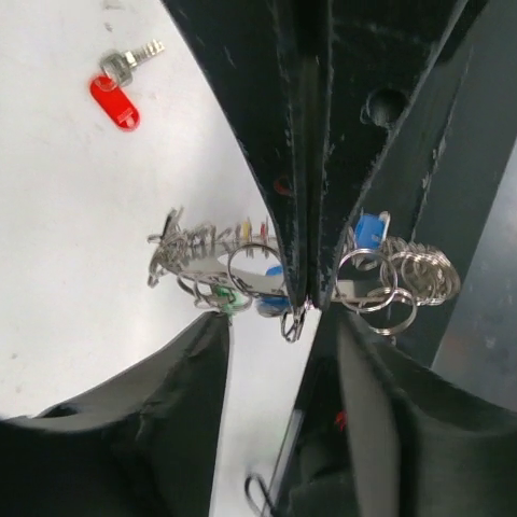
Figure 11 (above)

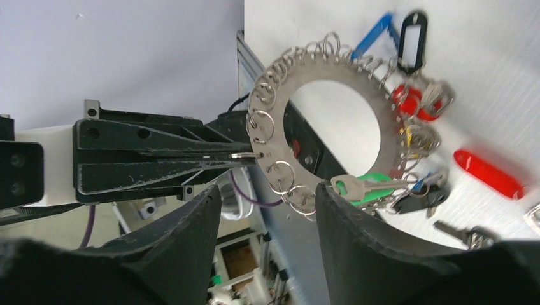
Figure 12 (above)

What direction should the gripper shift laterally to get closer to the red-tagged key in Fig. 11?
left
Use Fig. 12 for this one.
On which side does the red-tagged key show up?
right
